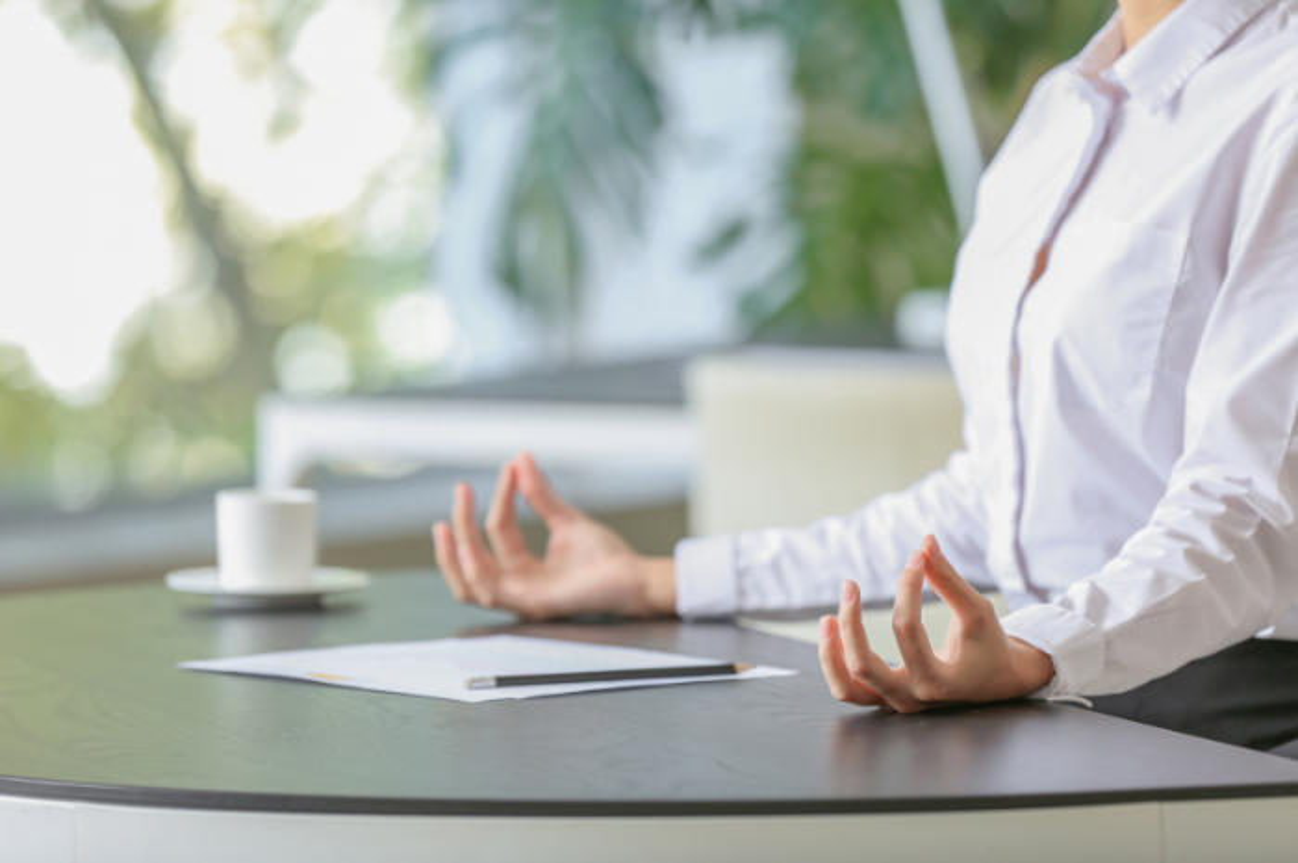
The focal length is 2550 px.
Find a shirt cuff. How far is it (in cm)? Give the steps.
Position in the image: (1061, 646)
Edges: (1026, 607), (1093, 682)
Size in pixels = √((1093 - 1026)² + (682 - 607)²) = 101 px
Real size ≈ 5.4 cm
Distance from the camera = focal length × real size / size in pixels = 2550 × 5.4 / 101 = 136.3 cm
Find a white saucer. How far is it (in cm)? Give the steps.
Position in the image: (267, 592)
Edges: (169, 587), (368, 585)
Size in pixels = √((368 - 169)² + (587 - 585)²) = 199 px
Real size ≈ 13.5 cm
Distance from the camera = focal length × real size / size in pixels = 2550 × 13.5 / 199 = 173.0 cm
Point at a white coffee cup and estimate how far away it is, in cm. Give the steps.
Position in the image: (266, 539)
Edges: (254, 587), (275, 492)
Size in pixels = √((275 - 254)² + (587 - 492)²) = 97 px
Real size ≈ 6.6 cm
Distance from the camera = focal length × real size / size in pixels = 2550 × 6.6 / 97 = 173.5 cm
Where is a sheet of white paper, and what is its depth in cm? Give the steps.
Position in the image: (464, 663)
Edges: (180, 663), (787, 669)
Size in pixels = √((787 - 180)² + (669 - 663)²) = 607 px
Real size ≈ 35.0 cm
Distance from the camera = focal length × real size / size in pixels = 2550 × 35.0 / 607 = 147.0 cm
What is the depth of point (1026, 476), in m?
1.62
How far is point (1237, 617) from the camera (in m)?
1.42
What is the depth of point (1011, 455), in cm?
163.0
